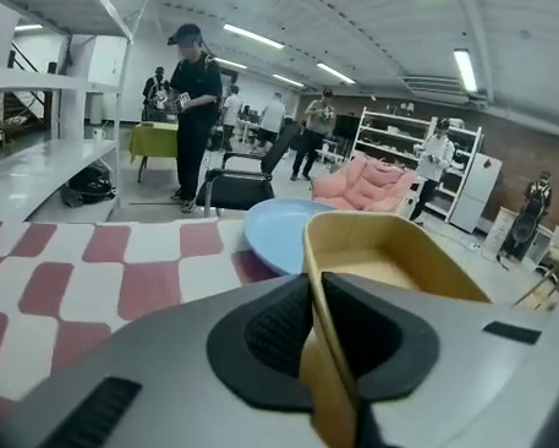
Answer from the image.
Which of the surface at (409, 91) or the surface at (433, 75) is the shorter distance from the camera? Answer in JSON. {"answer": "surface at (433, 75)"}
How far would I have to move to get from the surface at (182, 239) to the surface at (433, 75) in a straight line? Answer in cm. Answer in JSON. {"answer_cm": 474}
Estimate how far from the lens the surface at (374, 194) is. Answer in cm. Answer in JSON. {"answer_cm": 143}
